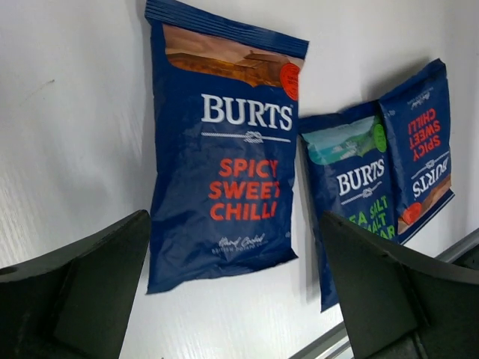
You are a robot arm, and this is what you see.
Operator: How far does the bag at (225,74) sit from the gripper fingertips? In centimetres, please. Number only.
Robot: 10.6
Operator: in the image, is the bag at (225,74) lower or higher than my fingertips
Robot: higher
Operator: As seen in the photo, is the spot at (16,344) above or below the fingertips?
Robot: below
